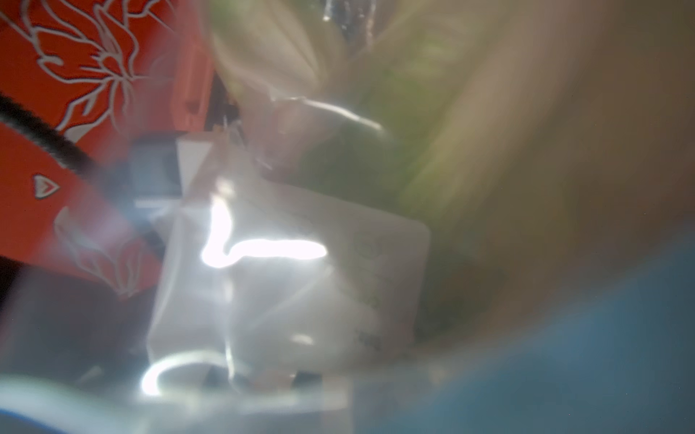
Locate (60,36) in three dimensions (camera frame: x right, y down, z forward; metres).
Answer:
(-0.526, -0.307, 0.457)

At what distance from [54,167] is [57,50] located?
20.6cm

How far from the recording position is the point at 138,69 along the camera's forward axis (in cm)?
53.4

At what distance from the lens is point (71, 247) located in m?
0.49

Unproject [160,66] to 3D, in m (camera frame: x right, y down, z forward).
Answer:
(-0.413, -0.311, 0.558)

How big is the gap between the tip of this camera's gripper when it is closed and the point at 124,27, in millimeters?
742

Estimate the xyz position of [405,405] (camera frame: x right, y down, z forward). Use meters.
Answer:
(0.028, 0.076, 0.101)

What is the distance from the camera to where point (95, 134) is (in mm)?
501

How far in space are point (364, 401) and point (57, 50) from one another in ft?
2.43

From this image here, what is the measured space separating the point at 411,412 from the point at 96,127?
70.7 cm

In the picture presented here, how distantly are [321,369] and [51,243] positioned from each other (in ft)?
2.23

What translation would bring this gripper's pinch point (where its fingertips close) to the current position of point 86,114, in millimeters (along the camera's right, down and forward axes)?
(-512, -232, 394)

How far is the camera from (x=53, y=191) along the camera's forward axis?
0.47 m

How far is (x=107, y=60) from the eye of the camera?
50.0 centimetres

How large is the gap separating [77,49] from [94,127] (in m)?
0.14

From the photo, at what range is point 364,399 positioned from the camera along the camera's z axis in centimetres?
8.3

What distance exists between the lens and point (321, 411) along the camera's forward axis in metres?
0.08

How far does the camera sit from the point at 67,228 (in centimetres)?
48.4

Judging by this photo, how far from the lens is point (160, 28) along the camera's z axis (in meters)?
0.55

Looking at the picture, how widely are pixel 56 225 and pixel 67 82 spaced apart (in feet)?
0.85
